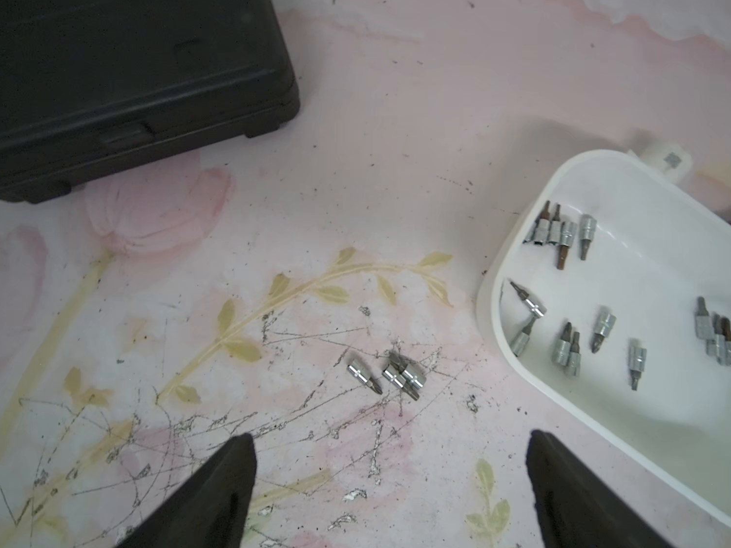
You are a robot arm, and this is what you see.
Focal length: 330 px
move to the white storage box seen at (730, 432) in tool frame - 272 mm to the right, then 140 mm down, then 116 mm forward.
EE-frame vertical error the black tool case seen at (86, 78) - 94 mm up.
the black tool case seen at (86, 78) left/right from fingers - 189 mm to the left.
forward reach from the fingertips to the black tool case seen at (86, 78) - 169 mm.
